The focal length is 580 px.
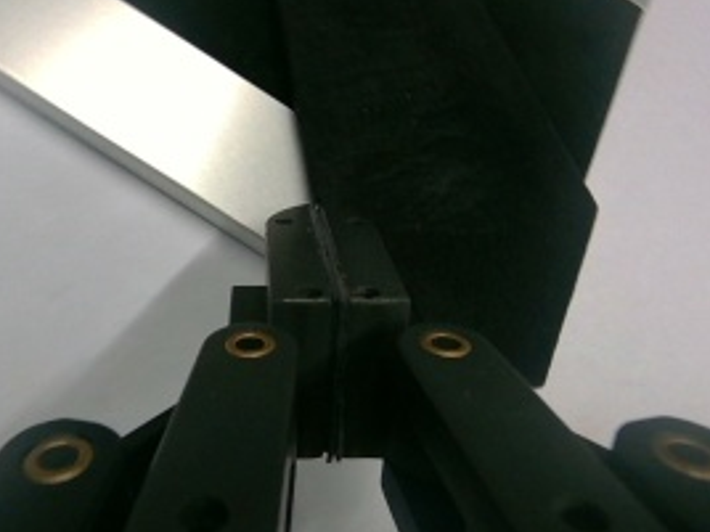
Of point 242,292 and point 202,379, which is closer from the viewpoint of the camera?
point 202,379

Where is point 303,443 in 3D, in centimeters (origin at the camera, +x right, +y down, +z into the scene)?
(-0.8, 2.6, 8.2)

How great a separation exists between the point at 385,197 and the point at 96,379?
63 millimetres

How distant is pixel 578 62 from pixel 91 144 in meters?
0.135

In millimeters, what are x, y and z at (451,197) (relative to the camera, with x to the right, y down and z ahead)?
(19, -14, 123)

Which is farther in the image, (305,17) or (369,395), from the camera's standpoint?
(305,17)

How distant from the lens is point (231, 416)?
0.060 m

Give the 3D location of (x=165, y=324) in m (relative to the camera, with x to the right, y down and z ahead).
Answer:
(-0.034, 0.010, 0.099)

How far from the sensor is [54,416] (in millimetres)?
86

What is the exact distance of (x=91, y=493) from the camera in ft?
0.167

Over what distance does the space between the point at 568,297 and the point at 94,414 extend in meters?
0.102

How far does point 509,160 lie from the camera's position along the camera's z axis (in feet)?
0.452

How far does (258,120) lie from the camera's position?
0.386ft

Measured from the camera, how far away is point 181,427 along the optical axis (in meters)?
0.058

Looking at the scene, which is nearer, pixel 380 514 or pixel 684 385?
pixel 380 514

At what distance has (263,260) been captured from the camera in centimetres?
10.8

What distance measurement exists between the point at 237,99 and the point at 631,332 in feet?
0.341

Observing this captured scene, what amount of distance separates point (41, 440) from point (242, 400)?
2.2 cm

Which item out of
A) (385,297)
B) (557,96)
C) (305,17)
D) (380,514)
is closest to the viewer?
(385,297)

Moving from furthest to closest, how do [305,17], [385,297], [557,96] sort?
[557,96] → [305,17] → [385,297]

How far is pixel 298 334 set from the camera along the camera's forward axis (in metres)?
0.079

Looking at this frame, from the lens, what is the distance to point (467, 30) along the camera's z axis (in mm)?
155

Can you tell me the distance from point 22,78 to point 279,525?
3.99 inches
